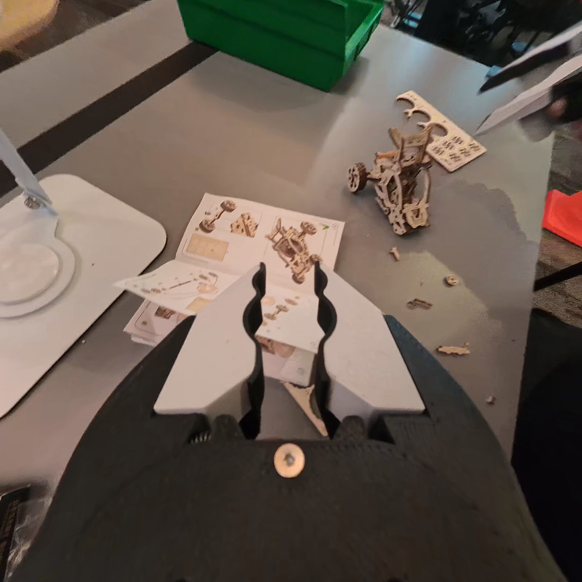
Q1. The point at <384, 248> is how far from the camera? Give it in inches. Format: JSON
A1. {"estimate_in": 11.5}

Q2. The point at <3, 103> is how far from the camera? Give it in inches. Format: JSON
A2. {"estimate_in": 12.6}

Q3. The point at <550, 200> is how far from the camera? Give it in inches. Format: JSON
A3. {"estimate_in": 51.5}

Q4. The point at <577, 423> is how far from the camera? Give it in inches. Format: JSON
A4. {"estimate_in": 8.6}

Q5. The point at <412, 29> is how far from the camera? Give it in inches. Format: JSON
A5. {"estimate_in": 76.2}

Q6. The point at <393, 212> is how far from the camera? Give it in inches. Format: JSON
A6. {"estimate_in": 11.6}

